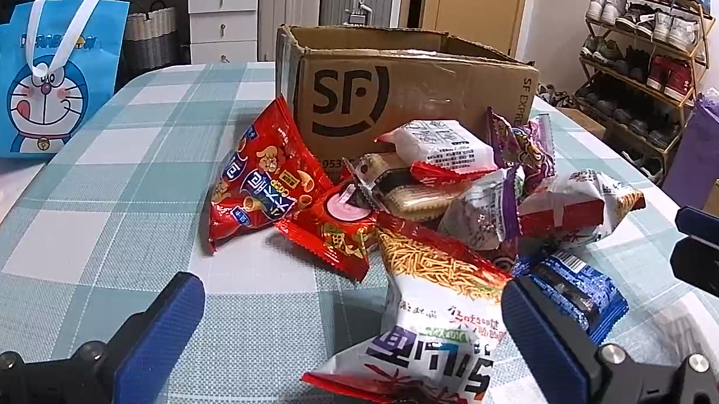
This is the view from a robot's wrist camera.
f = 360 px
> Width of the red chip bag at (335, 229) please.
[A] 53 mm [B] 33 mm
[A] 53 mm
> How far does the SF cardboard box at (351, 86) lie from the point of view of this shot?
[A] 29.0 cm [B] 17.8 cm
[A] 29.0 cm
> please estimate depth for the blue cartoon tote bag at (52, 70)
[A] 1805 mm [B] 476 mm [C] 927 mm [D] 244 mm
[B] 476 mm
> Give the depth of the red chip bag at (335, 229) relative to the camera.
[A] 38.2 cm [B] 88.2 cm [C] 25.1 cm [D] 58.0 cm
[C] 25.1 cm
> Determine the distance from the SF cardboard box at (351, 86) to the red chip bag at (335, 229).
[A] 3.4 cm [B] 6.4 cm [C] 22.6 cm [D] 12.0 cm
[D] 12.0 cm
